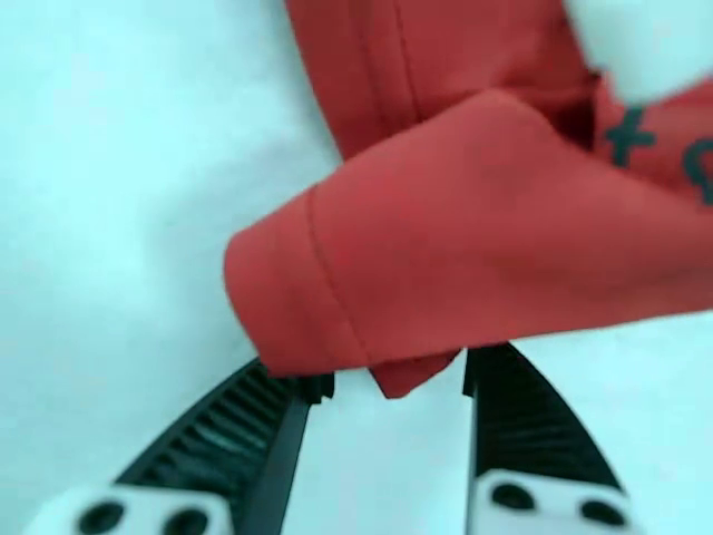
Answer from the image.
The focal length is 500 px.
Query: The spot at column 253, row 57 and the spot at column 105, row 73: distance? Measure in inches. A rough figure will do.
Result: 1
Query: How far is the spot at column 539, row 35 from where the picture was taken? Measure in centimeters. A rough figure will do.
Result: 10
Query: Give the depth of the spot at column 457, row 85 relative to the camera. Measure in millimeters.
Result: 99
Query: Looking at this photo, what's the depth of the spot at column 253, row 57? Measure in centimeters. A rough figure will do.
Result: 10
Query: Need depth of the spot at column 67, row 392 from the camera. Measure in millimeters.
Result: 134
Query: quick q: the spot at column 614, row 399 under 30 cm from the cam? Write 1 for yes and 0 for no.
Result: 1
